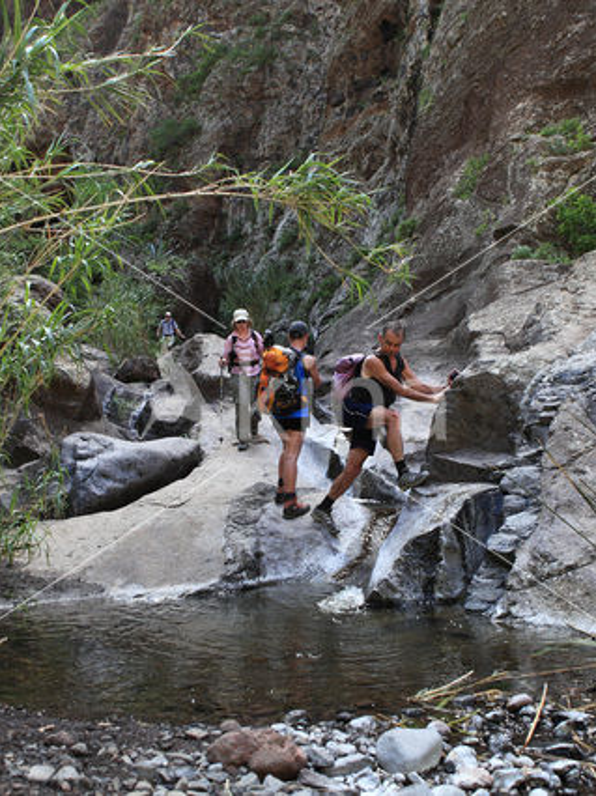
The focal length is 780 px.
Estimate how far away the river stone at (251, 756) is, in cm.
264.8
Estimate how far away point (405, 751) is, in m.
2.64
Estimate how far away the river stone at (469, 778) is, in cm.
249.0
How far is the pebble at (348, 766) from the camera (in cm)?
263.9
